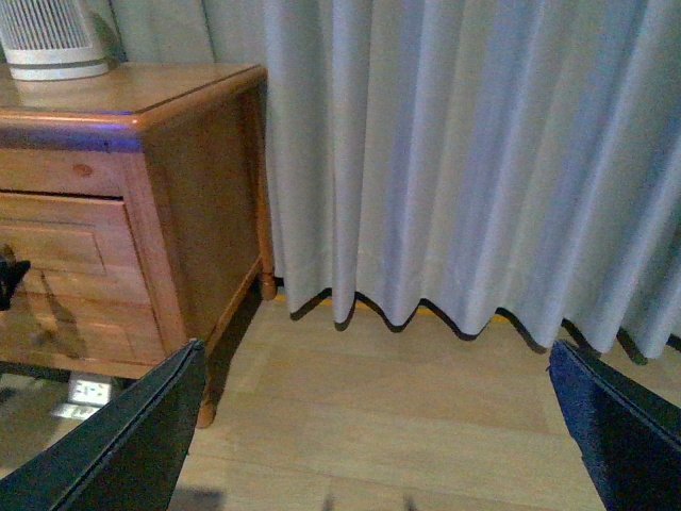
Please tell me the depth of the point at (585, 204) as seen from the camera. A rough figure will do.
Roughly 27 in.
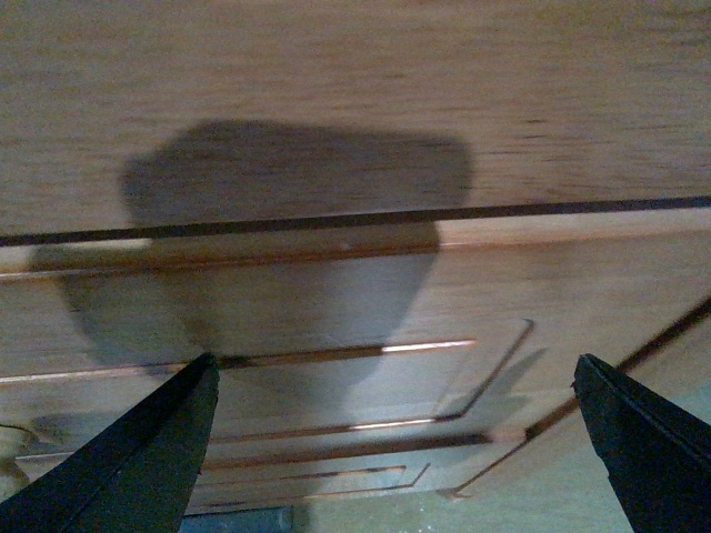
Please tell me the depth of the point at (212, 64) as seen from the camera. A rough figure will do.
Roughly 2 in.
